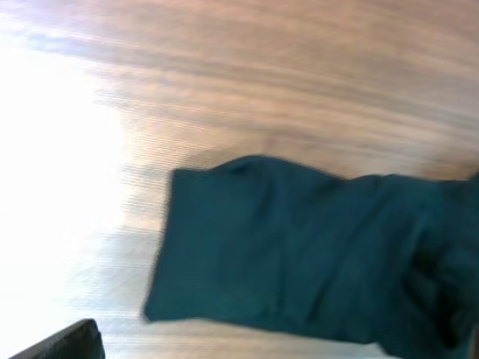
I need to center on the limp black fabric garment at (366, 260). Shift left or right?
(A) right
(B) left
A
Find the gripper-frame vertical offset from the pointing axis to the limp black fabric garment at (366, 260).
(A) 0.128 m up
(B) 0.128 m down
B
